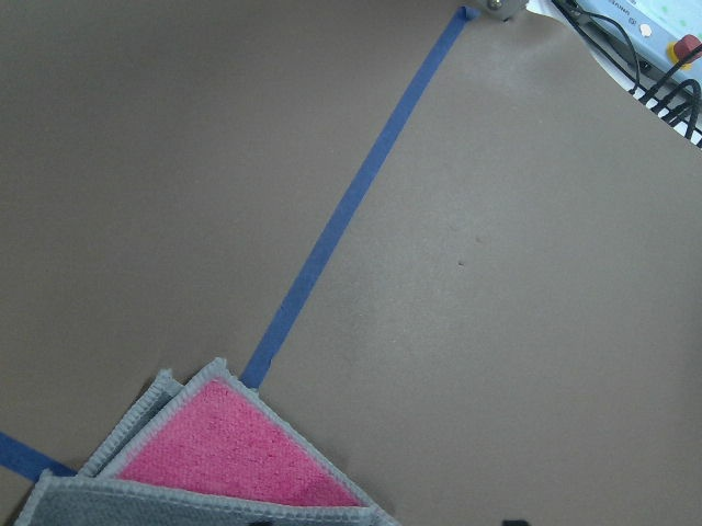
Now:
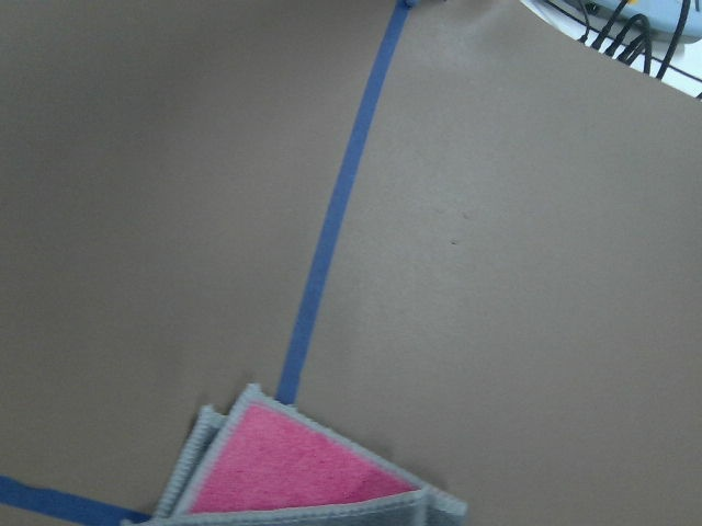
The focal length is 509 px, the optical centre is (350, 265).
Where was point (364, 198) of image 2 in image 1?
[379, 197]
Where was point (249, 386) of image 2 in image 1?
[216, 360]
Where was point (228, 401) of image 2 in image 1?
[190, 370]
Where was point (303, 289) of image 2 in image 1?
[295, 274]
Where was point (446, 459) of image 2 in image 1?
[402, 484]
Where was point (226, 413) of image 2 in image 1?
[184, 382]
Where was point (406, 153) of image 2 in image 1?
[432, 162]
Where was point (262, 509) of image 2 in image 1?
[198, 491]
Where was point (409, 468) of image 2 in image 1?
[362, 484]
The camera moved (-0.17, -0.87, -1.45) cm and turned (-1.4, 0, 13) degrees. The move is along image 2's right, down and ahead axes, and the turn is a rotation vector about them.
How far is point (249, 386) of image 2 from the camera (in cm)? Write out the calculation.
Same point in image 1: (216, 360)
Lens distortion: small
With the camera's turn undone = (216, 360) rotated by (1.4, 0, -13) degrees = (240, 375)
Disparity in y = 375 - 386 = -11 px
Pixels from centre = 375 - 265 = 110 px
Depth = (focal length * move down - pixels from centre * move ahead) / disparity = (509 * (-0.87) - 110 * (-1.45)) / (-11) = (-442.83 - (-159.5)) / (-11) = -283.33 / (-11) = 25.8 cm
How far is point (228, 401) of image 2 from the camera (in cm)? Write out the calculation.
Same point in image 1: (190, 370)
Lens distortion: small
With the camera's turn undone = (190, 370) rotated by (1.4, 0, -13) degrees = (217, 390)
Disparity in x = 217 - 228 = -11 px
Pixels from centre = 217 - 350 = -133 px
Depth = (focal length * move right - pixels from centre * move ahead) / disparity = (509 * (-0.17) - (-133) * (-1.45)) / (-11) = (-86.53 - 192.85) / (-11) = -279.38 / (-11) = 25.4 cm
